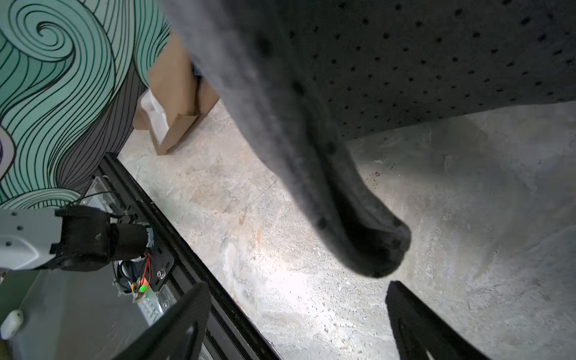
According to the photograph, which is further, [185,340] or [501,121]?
[501,121]

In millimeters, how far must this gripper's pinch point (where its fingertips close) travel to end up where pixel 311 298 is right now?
208

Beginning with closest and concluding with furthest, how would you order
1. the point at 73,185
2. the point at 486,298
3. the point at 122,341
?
the point at 486,298 < the point at 122,341 < the point at 73,185

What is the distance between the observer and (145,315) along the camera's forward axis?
14.61 inches

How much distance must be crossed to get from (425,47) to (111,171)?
0.706 metres

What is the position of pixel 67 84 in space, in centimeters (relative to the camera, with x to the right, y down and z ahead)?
(-49.2, -19.5, 44.5)

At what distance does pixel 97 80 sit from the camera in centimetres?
47.3

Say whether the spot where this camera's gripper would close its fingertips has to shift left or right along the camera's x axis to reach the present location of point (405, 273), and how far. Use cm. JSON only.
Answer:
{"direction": "right", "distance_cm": 13.8}

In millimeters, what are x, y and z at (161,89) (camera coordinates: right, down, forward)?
(-294, -190, 459)

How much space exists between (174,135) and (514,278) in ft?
1.837

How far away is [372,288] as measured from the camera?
252mm

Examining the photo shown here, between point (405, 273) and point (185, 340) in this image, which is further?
point (405, 273)

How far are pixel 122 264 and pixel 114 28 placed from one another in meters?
0.485

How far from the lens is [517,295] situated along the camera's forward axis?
205 mm

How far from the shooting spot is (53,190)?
20.09 inches

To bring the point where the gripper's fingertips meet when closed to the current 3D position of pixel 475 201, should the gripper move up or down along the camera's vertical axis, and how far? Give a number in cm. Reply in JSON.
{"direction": "up", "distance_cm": 2.6}

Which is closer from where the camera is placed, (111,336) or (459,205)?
(459,205)

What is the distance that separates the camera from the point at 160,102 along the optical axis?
0.462 metres

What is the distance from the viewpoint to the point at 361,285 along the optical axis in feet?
0.844

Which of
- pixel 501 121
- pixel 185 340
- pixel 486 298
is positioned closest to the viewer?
pixel 185 340

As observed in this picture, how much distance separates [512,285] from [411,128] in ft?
0.636

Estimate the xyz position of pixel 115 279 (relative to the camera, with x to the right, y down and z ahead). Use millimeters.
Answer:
(-371, 199, 427)

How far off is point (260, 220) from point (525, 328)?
32.0 cm

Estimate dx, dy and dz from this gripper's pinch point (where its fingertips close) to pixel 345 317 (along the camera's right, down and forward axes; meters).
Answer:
(0.069, 0.113, 0.159)

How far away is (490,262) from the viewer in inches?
8.61

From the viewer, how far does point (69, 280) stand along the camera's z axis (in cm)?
48.9

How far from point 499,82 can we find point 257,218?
32.7cm
